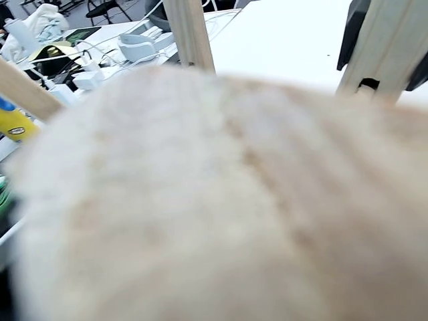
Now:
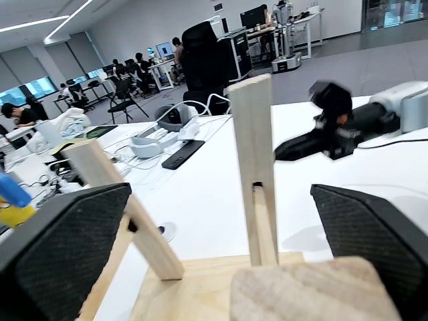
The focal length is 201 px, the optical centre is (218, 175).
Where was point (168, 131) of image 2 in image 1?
[162, 31]
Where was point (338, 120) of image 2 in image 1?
out of view
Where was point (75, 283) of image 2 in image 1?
on the gripper
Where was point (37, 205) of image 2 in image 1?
[27, 114]
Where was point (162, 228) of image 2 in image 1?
hidden
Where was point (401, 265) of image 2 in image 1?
on the gripper
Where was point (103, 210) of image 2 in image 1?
on the gripper
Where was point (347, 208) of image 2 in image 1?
on the gripper
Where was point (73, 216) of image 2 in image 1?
on the gripper
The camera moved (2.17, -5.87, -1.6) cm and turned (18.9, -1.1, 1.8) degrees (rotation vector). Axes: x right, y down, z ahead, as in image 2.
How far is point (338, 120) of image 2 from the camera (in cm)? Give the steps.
Same point in image 1: out of view, so can't triangulate
Estimated depth ~ 25.7 cm
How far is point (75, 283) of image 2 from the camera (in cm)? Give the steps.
Same point in image 1: it moves with the camera, so can't triangulate
Estimated depth ~ 5.9 cm
